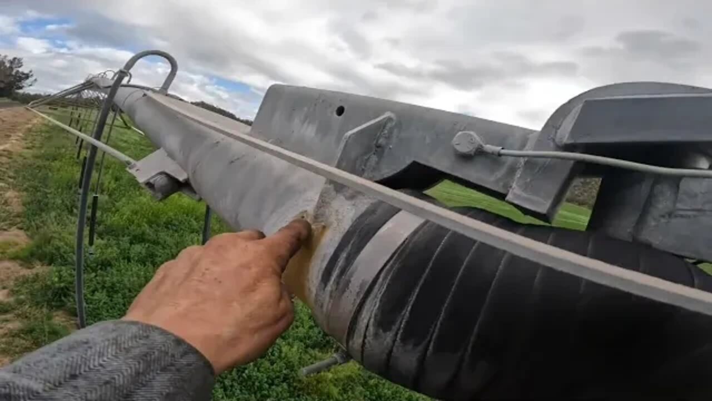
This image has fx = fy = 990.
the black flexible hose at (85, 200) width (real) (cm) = 3
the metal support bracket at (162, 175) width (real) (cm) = 10
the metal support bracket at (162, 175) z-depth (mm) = 2382
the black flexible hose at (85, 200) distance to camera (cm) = 318
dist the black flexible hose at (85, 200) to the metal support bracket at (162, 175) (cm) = 90
